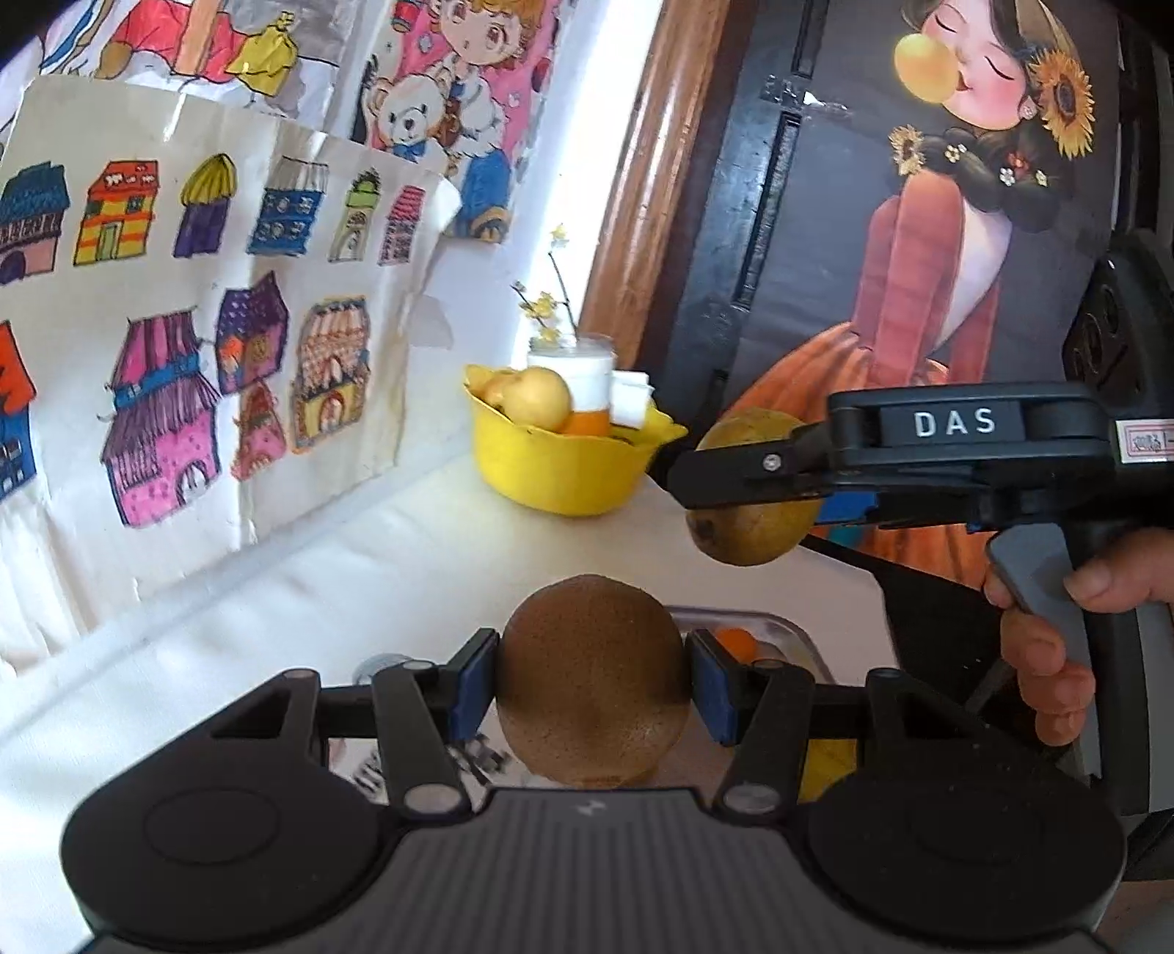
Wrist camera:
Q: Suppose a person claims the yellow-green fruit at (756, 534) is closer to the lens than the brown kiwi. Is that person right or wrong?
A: wrong
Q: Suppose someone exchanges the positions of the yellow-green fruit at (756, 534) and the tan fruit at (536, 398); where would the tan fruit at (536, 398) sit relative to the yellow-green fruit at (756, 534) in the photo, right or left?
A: right
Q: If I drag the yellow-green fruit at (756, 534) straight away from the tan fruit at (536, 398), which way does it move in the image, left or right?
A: right
